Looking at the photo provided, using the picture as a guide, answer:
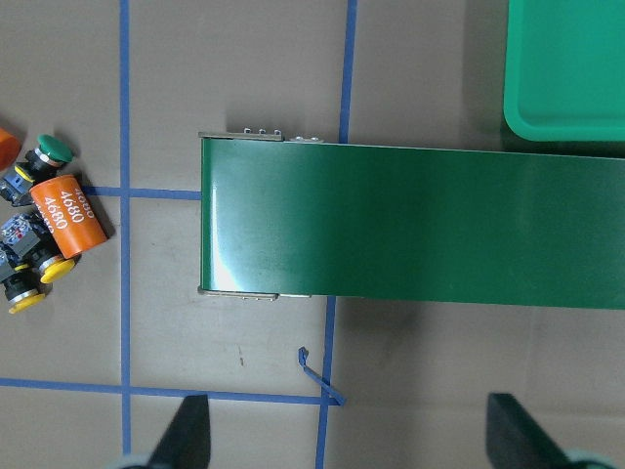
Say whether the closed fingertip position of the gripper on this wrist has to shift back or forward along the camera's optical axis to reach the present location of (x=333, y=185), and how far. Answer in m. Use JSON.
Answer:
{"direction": "forward", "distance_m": 0.272}

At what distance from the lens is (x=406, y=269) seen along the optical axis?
444 mm

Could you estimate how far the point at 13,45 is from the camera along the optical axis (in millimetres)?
484

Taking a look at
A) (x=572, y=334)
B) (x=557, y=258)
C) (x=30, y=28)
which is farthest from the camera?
(x=572, y=334)

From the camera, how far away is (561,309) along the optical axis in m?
0.525

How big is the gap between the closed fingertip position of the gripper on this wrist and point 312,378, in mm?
396

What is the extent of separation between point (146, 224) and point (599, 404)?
0.576 m

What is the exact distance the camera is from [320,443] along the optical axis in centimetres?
55.1

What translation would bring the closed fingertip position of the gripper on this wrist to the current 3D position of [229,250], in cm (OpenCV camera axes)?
(-9.8, -4.2, 28.2)

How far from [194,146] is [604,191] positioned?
0.420 metres

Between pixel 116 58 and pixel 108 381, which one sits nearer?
pixel 116 58

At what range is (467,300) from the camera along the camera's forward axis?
0.448 m

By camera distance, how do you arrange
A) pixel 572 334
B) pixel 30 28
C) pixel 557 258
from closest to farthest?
pixel 557 258 → pixel 30 28 → pixel 572 334

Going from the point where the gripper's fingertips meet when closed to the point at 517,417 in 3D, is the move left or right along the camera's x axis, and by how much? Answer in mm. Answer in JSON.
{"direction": "right", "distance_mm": 44}

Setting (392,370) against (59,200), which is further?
(392,370)

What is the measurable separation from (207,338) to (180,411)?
41.8cm

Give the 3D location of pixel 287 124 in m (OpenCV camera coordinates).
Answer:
(-0.032, -0.120, 0.494)

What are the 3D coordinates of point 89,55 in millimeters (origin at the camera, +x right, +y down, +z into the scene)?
(-245, -193, 485)

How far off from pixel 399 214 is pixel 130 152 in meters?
0.303

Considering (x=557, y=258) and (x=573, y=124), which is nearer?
(x=557, y=258)

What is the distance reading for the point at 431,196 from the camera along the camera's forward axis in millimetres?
434

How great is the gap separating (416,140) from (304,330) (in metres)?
0.252

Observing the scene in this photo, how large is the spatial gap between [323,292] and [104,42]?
0.354 meters

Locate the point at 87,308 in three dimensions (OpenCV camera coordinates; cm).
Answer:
(-26.9, 8.7, 52.9)

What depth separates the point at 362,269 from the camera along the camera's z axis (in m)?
0.444

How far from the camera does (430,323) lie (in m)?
0.528

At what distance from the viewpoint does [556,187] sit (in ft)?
1.416
